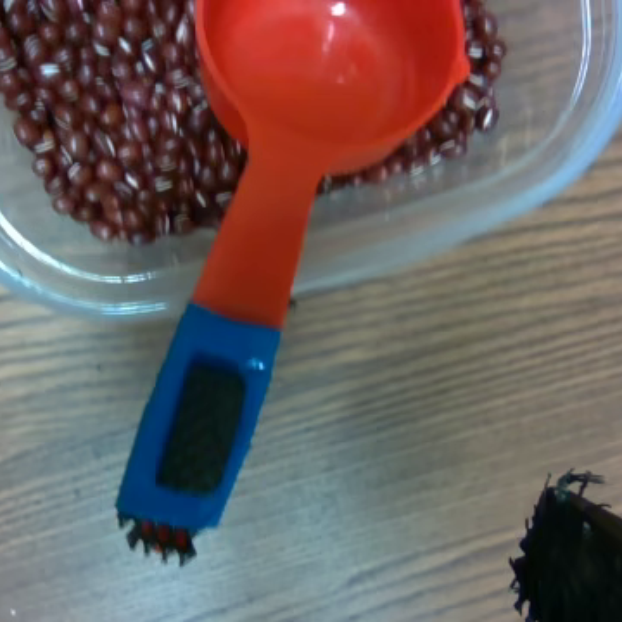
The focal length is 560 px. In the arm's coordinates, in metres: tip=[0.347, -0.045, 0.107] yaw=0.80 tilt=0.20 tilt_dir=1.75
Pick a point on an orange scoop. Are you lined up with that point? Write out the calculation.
Orange scoop: at (332, 71)
Spot straight below the gripper: (248, 446)
Error right in the image: about 0.029 m
Error up in the image: about 0.081 m
Image right, in the arm's axes = (cos(yaw), sin(yaw)) = (cos(0.80), sin(0.80)) = (0.697, 0.717)
Image up, in the arm's axes = (-sin(yaw), cos(yaw)) = (-0.717, 0.697)
Move = error right * image right + error up * image up = 0.029 * (0.697, 0.717) + 0.081 * (-0.717, 0.697) = (-0.038, 0.077) m
Target = tip + move = (0.347, -0.045) + (-0.038, 0.077) = (0.309, 0.032) m
Length of the move = sqrt((-0.038)^2 + 0.077^2) = 0.086 m
Lined up (within 0.02 m)? 0.086 >= 0.02, so no
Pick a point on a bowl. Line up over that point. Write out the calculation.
Bowl: at (391, 223)
Spot straight below the gripper: (248, 446)
Error right in the image: about 0.036 m
Error up in the image: about 0.043 m
Image right, in the arm's axes = (cos(yaw), sin(yaw)) = (cos(0.80), sin(0.80)) = (0.697, 0.717)
Image up, in the arm's axes = (-sin(yaw), cos(yaw)) = (-0.717, 0.697)
Move = error right * image right + error up * image up = 0.036 * (0.697, 0.717) + 0.043 * (-0.717, 0.697) = (-0.006, 0.056) m
Target = tip + move = (0.347, -0.045) + (-0.006, 0.056) = (0.341, 0.011) m
Length of the move = sqrt((-0.006)^2 + 0.056^2) = 0.056 m
Lined up before moving (within 0.02 m)? 0.056 >= 0.02, so no
